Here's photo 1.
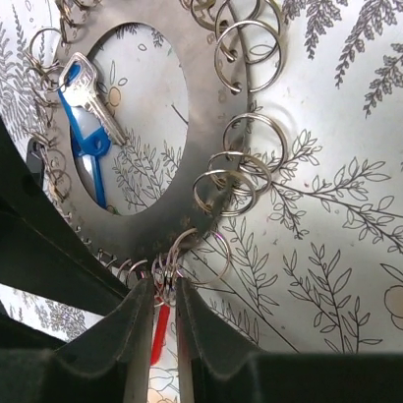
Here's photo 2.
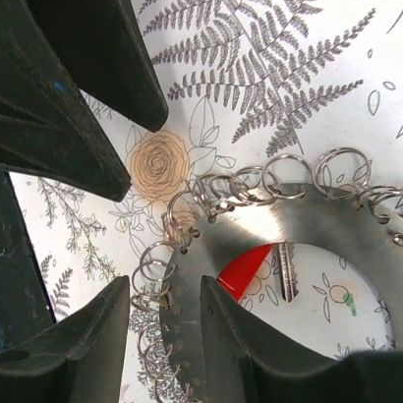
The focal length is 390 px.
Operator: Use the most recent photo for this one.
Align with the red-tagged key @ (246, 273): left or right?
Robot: right
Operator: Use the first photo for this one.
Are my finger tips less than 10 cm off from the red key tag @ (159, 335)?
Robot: yes
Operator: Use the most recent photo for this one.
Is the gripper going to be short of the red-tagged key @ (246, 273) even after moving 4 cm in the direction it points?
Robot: no
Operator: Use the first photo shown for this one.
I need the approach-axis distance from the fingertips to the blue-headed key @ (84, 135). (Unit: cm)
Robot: 9.2 cm
